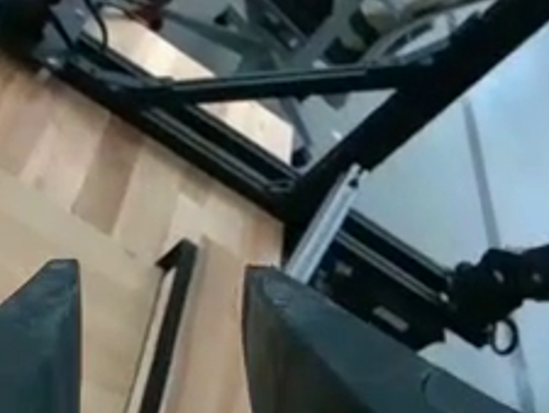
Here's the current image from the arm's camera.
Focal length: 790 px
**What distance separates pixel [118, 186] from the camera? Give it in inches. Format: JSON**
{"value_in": 29.7}

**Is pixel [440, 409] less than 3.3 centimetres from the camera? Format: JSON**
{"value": false}

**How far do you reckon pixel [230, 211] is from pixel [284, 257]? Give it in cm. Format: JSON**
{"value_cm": 7.5}

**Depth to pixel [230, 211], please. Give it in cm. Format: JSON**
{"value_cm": 84.8}

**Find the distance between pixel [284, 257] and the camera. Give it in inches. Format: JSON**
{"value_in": 34.0}

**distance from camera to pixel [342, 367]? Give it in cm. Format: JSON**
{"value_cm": 8.1}

